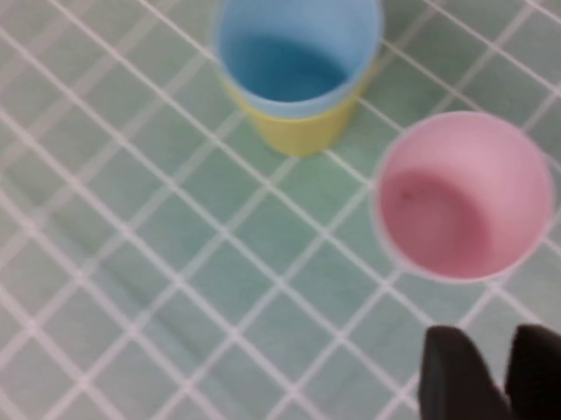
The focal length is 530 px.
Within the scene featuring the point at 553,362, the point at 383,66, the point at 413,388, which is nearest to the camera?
the point at 553,362

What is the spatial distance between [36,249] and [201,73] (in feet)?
0.531

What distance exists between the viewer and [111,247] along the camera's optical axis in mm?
347

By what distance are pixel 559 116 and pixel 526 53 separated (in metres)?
0.049

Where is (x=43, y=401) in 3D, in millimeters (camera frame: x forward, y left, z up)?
(331, 142, -114)

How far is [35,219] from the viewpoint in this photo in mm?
356

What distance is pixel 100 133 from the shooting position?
1.197 feet

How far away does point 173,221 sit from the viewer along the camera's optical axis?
346mm

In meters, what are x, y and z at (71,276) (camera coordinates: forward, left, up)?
(0.345, 0.130, -0.039)

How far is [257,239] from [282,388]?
93 millimetres

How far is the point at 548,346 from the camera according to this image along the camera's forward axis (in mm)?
101

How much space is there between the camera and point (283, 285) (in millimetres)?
331

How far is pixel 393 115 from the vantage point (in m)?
0.352

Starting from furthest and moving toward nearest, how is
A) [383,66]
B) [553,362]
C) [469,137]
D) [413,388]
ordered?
[383,66] → [413,388] → [469,137] → [553,362]

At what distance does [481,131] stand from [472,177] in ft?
0.132

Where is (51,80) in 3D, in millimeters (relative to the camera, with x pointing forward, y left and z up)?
(376, 156, 97)

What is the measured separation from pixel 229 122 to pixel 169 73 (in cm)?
5.7

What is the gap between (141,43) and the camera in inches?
14.87

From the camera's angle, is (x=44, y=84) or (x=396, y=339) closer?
(x=396, y=339)

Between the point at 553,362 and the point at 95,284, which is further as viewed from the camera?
the point at 95,284

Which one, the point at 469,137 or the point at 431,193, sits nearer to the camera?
the point at 469,137

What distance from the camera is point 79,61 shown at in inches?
14.87

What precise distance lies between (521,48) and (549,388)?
1.053ft
